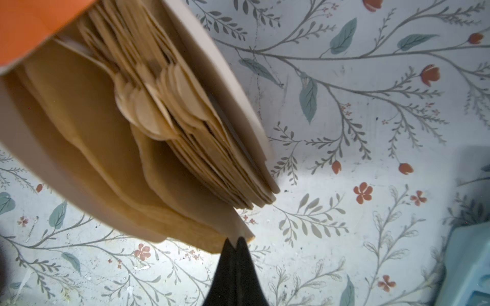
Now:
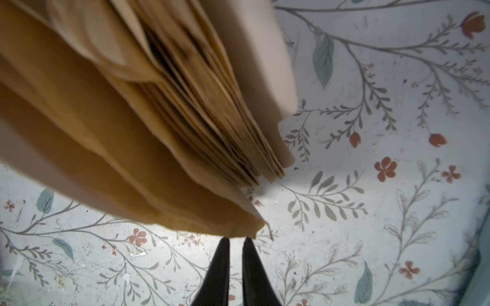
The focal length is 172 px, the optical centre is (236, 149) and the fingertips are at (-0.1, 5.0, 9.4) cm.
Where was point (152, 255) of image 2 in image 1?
[155, 269]
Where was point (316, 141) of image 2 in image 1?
[303, 168]
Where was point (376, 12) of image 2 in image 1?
[351, 62]
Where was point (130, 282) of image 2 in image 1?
[132, 294]
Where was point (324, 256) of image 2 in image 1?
[311, 270]
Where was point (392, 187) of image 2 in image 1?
[369, 208]
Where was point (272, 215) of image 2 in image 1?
[265, 232]
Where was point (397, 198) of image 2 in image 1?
[373, 218]
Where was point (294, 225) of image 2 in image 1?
[285, 241]
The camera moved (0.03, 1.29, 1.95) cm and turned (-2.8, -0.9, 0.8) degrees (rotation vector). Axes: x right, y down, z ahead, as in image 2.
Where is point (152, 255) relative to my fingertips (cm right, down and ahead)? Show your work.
Match in image 1: (155, 269)
Lens distortion: small
Without the rotation = (155, 269) rotated by (2.8, 0.9, -0.8) degrees = (162, 257)
Disparity in x = 162 − 152 = 10 px
Pixels from centre = 162 − 236 = -74 px
Depth = (focal length × move right − pixels from centre × move ahead) / disparity = (172 × 0.03 − (-74) × 1.95) / 10 = (5.16 − (-144.3)) / 10 = 149.46 / 10 = 14.9 cm
Right of the camera ≈ -7.3 cm
Down from the camera ≈ 8.7 cm
From the fingertips = (right, down, depth) − fingertips = (-7.3, 8.7, 14.9) − (-0.1, 5.0, 9.4) = (-7.2, 3.7, 5.5) cm
Is that point where the fingertips would close? no
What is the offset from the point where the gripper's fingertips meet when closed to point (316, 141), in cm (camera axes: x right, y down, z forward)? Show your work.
Match in image 1: (303, 168)
Lens distortion: small, but non-square pixels can throw off triangulation
Depth by eye ≈ 13.2 cm
Right of the camera = (x − centre x) × depth / focal length = (316 − 236) × 13.2 / 172 = 6.1 cm
Down from the camera = (y − centre y) × depth / focal length = (141 − 149) × 13.2 / 172 = -0.6 cm
From the fingertips = (right, down, depth) − fingertips = (6.1, -0.6, 13.2) − (-0.1, 5.0, 9.4) = (6.2, -5.6, 3.8) cm
Is that point where the fingertips would close? no
